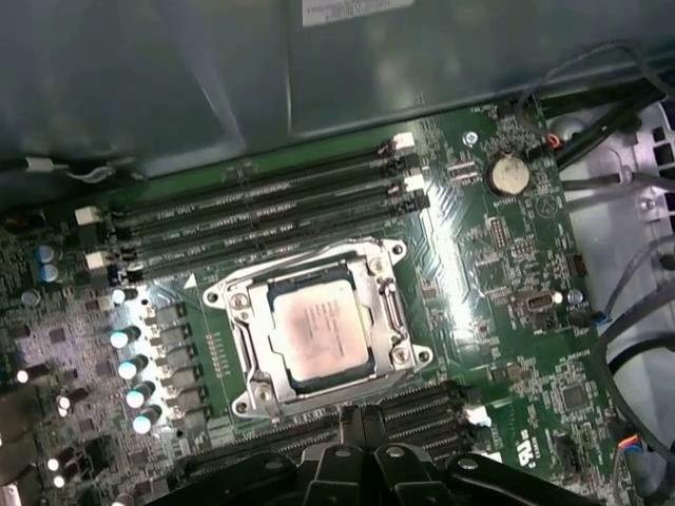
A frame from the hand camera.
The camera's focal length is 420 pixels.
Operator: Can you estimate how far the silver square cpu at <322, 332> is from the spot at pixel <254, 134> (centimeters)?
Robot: 9.7 cm
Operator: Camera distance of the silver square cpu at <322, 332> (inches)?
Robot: 8.0 in
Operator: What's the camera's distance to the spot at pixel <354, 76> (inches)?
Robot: 5.9 in
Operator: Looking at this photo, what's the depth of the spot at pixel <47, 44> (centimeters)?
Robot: 9.5 cm
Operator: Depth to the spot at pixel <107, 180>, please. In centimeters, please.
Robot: 19.2 cm
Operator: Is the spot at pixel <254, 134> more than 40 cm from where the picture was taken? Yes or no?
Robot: no
